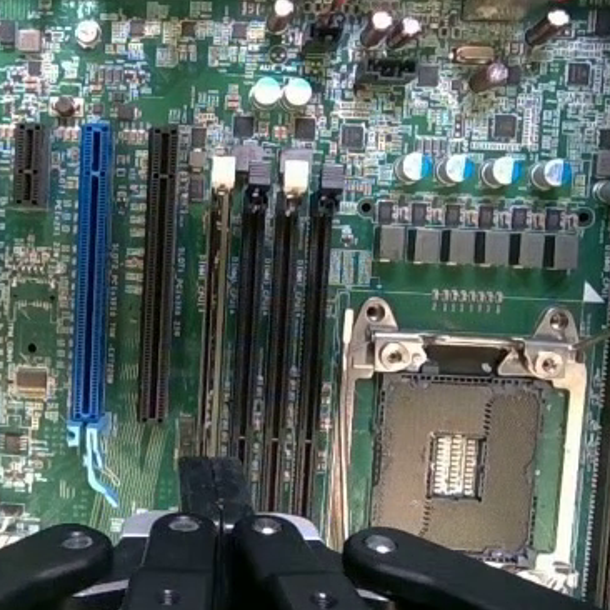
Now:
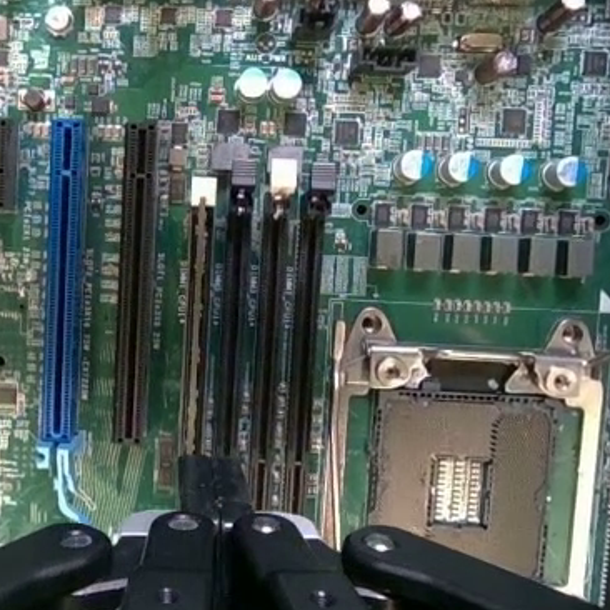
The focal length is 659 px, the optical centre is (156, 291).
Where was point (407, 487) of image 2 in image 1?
[408, 463]
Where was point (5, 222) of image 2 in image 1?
[37, 219]
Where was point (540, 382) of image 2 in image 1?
[530, 365]
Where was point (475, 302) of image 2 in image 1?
[470, 292]
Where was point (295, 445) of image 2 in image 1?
[306, 425]
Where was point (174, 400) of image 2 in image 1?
[193, 384]
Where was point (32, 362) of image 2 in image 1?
[61, 348]
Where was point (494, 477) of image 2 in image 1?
[487, 453]
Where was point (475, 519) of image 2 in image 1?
[471, 492]
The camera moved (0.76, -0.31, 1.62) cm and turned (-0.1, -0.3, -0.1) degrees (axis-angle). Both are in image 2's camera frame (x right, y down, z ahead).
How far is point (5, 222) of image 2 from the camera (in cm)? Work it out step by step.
Match in image 1: (37, 219)
Lens distortion: small
Without the rotation = (37, 219) rotated by (0.1, 0.3, 0.1) degrees = (41, 218)
Parallax in x = 41 − 5 = 36 px
Pixels from centre = 41 − 156 = -115 px
Depth = (focal length × move right − pixels from centre × move ahead) ÷ parallax = (659 × 0.76 − (-115) × 1.62) ÷ 36 = (500.84 − (-186.3)) ÷ 36 = 687.14 ÷ 36 = 19.1 cm
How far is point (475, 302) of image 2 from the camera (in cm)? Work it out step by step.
Match in image 1: (470, 292)
Lens distortion: small
Without the rotation = (470, 292) rotated by (0.1, 0.3, 0.1) degrees = (474, 291)
Parallax in y = 291 − 302 = -11 px
Pixels from centre = 291 − 291 = 0 px
Depth = (focal length × move down − pixels from centre × move ahead) ÷ parallax = (659 × (-0.31) − 0 × 1.62) ÷ (-11) = (-204.29 − 0) ÷ (-11) = -204.29 ÷ (-11) = 18.6 cm
